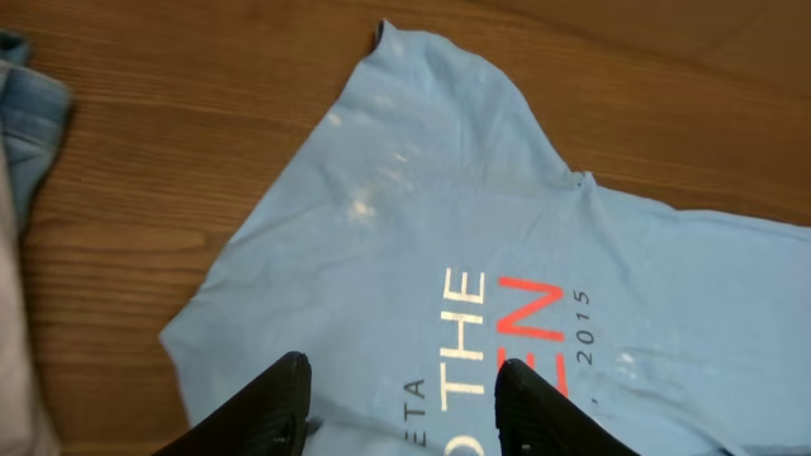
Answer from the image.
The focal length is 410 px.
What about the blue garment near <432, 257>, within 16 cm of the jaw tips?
nope
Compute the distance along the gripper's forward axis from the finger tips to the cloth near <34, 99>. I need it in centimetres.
17.0 cm
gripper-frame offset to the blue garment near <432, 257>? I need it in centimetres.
1.9 cm right / 8.3 cm down / 19.6 cm forward
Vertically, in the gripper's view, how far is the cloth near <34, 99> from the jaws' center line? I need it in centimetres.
3.6 cm up
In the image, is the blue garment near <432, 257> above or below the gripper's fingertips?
above
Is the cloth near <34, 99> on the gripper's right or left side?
left
